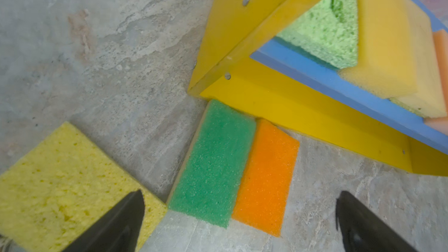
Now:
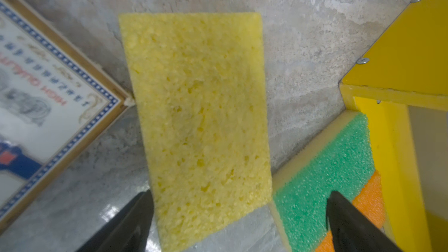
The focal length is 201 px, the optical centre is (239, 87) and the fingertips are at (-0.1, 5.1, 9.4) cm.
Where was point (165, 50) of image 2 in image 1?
[8, 198]
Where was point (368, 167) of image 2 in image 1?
[247, 123]
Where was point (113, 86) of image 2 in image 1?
out of view
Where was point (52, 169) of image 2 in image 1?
out of view
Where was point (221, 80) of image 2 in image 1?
[64, 180]
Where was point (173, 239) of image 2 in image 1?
out of view
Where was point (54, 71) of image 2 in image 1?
out of view
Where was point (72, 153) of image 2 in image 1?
out of view
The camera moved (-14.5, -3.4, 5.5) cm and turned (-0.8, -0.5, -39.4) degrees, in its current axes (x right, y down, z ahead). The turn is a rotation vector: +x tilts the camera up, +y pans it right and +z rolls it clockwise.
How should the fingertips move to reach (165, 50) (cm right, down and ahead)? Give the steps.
In image 1: (8, 198)
Lens distortion: small
Corrected for the turn = (8, 198) rotated by (0.8, 0.5, 39.4) degrees = (-4, 25)
Parallax in x = -4 - 165 = -169 px
Pixels from centre = -4 - 239 = -243 px
Depth = (focal length × move right - pixels from centre × move ahead) / parallax = (201 × (-14.5) - (-243) × 5.5) / (-169) = (-2914.5 - (-1336.5)) / (-169) = -1578 / (-169) = 9.3 cm
Right of the camera = (x - centre x) × depth / focal length = (165 - 239) × 9.3 / 201 = -3.4 cm
Down from the camera = (y - centre y) × depth / focal length = (50 - 87) × 9.3 / 201 = -1.7 cm
Offset = (right, down, depth) - fingertips = (-3.4, -1.7, 9.3) - (-0.1, 5.1, 9.4) = (-3.3, -6.8, -0.1) cm
Between the fingers? no
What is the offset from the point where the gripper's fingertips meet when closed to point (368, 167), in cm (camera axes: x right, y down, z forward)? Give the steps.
In image 1: (247, 123)
Lens distortion: small
Corrected for the turn = (247, 123) rotated by (0.8, 0.5, 39.4) degrees = (225, 118)
Parallax in x = 225 - 368 = -143 px
Pixels from centre = 225 - 239 = -14 px
Depth = (focal length × move right - pixels from centre × move ahead) / parallax = (201 × (-14.5) - (-14) × 5.5) / (-143) = (-2914.5 - (-77)) / (-143) = -2837.5 / (-143) = 19.8 cm
Right of the camera ≈ 12.8 cm
Down from the camera ≈ 7.4 cm
Offset = (right, down, depth) - fingertips = (12.8, 7.4, 19.8) - (-0.1, 5.1, 9.4) = (12.9, 2.3, 10.4) cm
Between the fingers? no
